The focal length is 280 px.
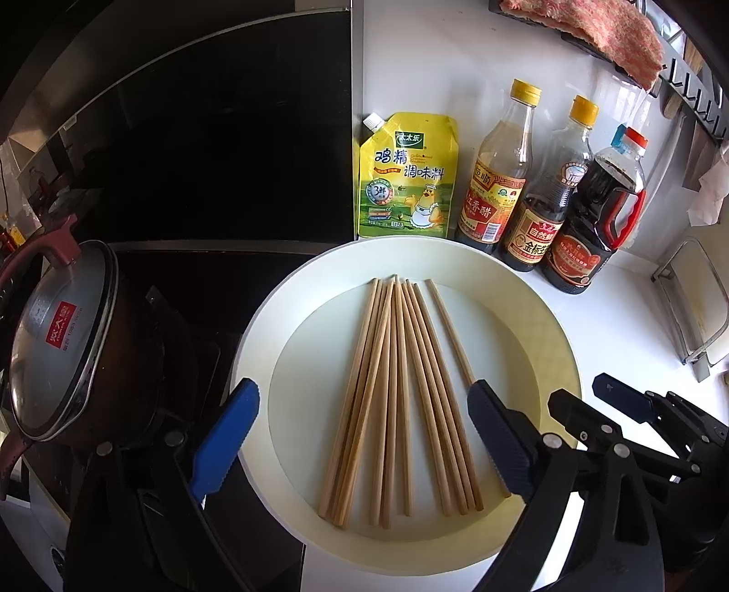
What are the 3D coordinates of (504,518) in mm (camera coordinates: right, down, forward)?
(112, 170, 152)

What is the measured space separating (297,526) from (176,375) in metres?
0.169

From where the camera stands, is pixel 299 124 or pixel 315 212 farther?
pixel 315 212

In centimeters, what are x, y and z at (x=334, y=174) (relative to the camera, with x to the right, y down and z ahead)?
(-3.1, -14.0, 27.6)

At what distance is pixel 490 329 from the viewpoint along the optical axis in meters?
0.275

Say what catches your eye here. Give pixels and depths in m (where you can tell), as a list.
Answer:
- wide cream plate (547,328): 0.228 m
- yellow seasoning pouch (406,178): 0.329 m
- lidded pot (59,342)
- wire rack (697,305)

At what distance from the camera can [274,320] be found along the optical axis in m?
0.236

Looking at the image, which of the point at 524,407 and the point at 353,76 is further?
the point at 524,407

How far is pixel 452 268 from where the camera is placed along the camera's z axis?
28.5 cm

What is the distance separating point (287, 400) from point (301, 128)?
0.259 m

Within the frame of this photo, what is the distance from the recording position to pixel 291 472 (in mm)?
195

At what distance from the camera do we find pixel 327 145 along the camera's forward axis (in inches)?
9.76

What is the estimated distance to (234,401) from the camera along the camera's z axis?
0.291 feet

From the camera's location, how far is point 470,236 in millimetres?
337

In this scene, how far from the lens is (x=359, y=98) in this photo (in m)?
0.244

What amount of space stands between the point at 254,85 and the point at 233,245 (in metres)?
0.233

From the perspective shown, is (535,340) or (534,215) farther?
(534,215)

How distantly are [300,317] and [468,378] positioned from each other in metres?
0.172
